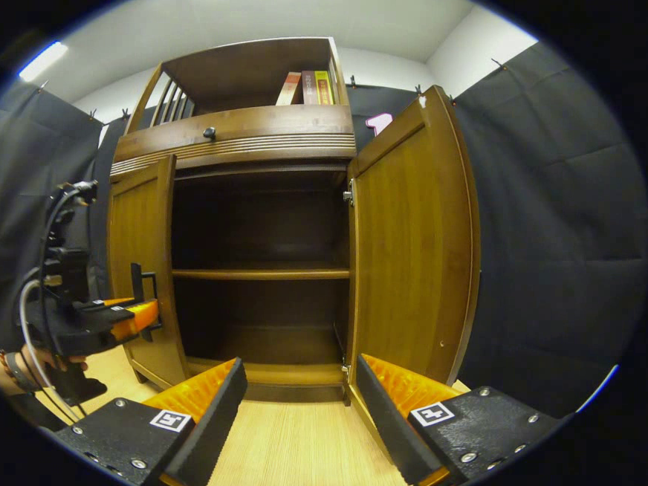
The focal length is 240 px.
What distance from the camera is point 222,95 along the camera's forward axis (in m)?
0.775

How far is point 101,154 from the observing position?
0.856 m

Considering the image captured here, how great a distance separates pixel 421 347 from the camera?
0.200 metres

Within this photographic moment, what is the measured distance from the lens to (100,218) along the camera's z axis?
0.829m

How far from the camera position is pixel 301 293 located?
836mm

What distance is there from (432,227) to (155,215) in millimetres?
361

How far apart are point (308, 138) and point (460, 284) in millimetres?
405

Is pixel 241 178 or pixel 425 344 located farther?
pixel 241 178

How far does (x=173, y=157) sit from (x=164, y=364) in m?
0.417

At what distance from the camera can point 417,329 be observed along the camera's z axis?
21.4 cm

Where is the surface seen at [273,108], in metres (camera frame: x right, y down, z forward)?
(-0.099, -0.334, 0.436)

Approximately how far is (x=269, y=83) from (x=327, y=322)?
1.089 meters

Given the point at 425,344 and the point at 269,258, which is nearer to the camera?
the point at 425,344

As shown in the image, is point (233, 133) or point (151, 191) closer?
point (151, 191)

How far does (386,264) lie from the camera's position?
30.4 centimetres

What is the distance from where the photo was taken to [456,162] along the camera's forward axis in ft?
0.501

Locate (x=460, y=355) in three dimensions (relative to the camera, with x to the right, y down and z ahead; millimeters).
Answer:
(114, 100, 149)

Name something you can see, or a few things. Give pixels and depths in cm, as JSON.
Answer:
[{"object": "drawer knob", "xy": [209, 132], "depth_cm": 39.9}]
